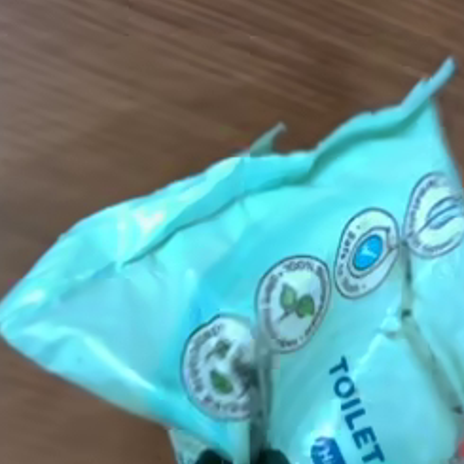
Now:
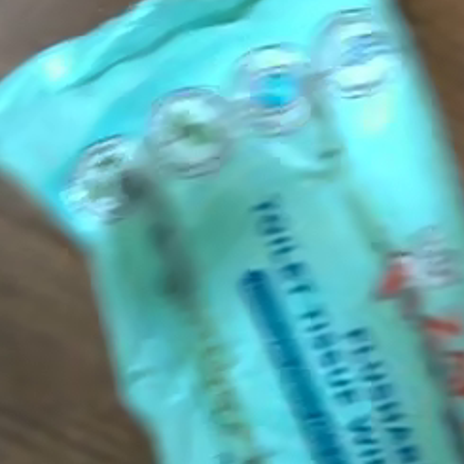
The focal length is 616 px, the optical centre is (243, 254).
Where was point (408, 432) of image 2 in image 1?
out of view
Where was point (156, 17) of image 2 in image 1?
moved
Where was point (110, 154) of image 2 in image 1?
moved
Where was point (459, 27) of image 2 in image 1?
hidden
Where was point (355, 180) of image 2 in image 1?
moved
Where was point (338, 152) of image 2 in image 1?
moved
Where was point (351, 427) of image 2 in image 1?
out of view
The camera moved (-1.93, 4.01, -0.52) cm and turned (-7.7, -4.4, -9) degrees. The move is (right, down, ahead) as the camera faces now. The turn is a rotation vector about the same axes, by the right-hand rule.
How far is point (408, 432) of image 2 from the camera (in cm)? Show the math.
Match in image 1: out of view, so can't triangulate
Estimated depth: about 11.0 cm
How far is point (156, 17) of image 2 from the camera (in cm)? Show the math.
Match in image 1: it moved, so can't triangulate
Estimated depth: about 10.4 cm
